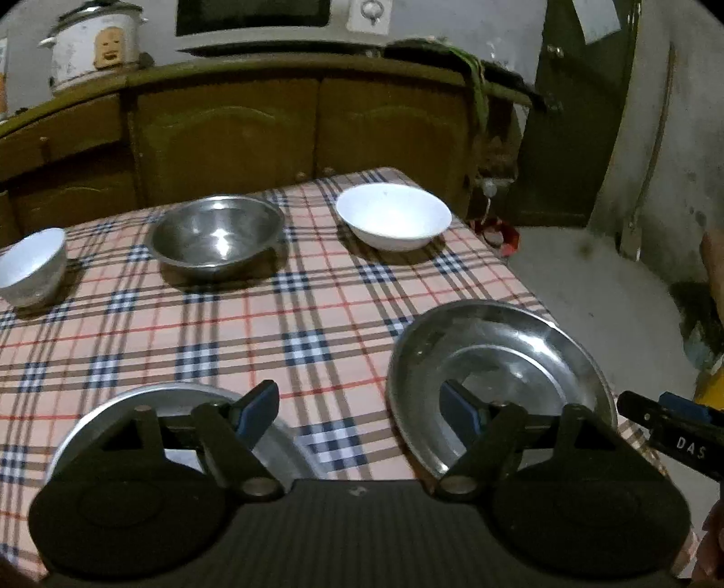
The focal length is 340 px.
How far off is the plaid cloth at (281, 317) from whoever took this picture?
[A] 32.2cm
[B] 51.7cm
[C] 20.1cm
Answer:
A
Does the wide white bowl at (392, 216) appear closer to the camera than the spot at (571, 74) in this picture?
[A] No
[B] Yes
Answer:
B
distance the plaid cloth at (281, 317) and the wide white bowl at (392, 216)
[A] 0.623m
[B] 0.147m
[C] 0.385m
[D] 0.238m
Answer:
D
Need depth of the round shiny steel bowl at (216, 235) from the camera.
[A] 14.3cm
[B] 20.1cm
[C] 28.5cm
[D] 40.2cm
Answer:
D
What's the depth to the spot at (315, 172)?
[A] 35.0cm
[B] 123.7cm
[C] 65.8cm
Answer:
C
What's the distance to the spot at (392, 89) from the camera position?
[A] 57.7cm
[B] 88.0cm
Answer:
A
